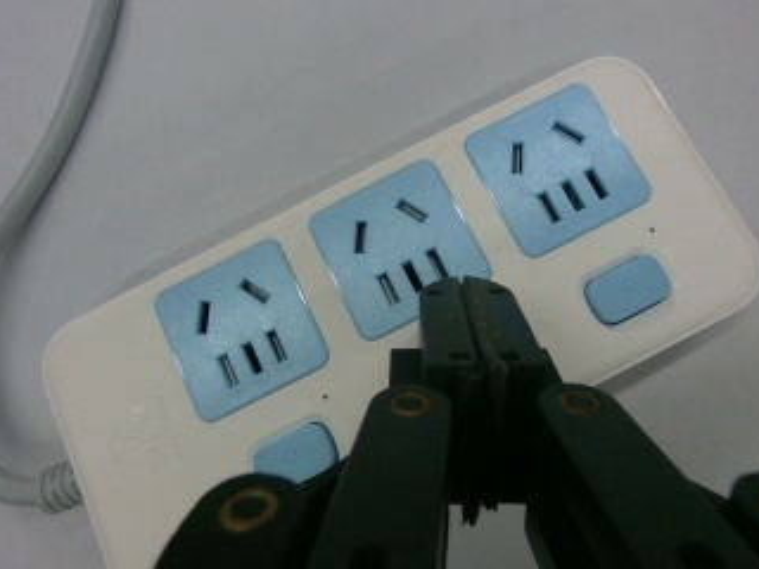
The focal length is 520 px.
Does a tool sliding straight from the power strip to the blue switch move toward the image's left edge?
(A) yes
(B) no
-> (B) no
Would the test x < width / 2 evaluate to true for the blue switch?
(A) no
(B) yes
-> (A) no
